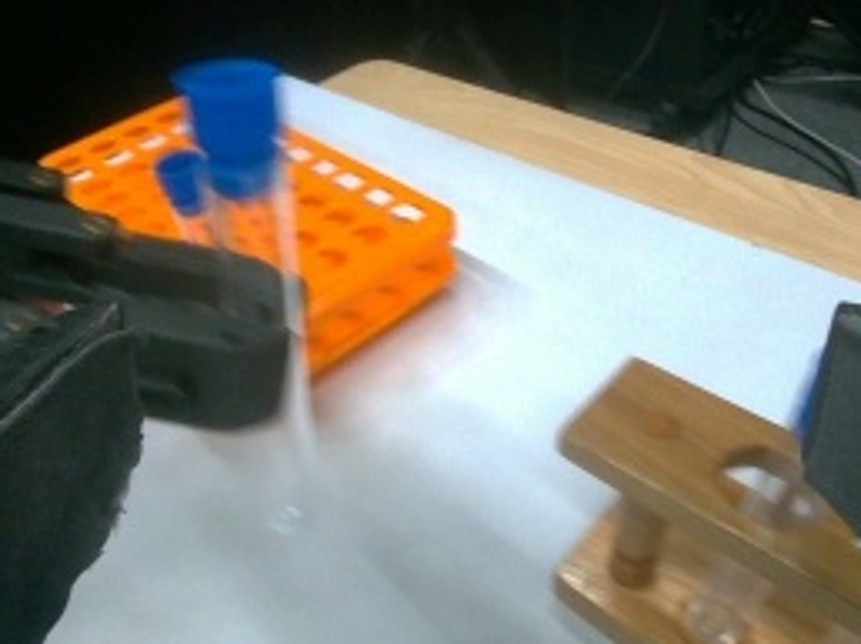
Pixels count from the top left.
What's the minimum gripper opening that fits around the blue cap at column 228, row 85? Reply in plain English.
Answer:
A grasp on the blue cap at column 228, row 85 requires a jaw opening of about 0.5 inches.
What's the real length of the blue cap at column 228, row 85, longest dimension? Reply in plain English.
Answer:
Measured end to end, the blue cap at column 228, row 85 is approximately 0.8 inches.
How far is the wooden test tube rack from me, looking through this camera? Reply in plain English.
Answer:
Relative to the camera, the wooden test tube rack sits at a depth of 7.0 inches.
Let me check the distance from the wooden test tube rack at column 659, row 435 to the blue cap at column 228, row 85. Reply in plain English.
Answer:
The wooden test tube rack at column 659, row 435 and the blue cap at column 228, row 85 are 5.1 inches apart.
How far into the scene is the blue cap at column 228, row 85, counting from the camera? Reply in plain English.
Answer:
The blue cap at column 228, row 85 is at a depth of 4.5 inches.
